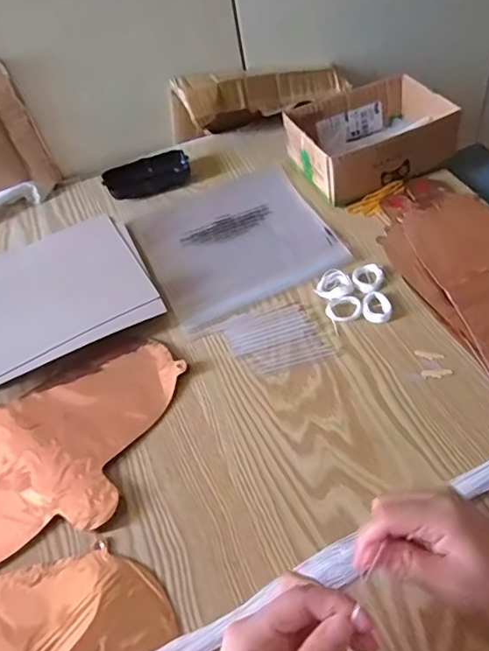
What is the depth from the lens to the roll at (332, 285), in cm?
53.5
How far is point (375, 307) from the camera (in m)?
0.505
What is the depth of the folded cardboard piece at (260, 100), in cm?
71.1
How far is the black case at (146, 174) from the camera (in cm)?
66.0
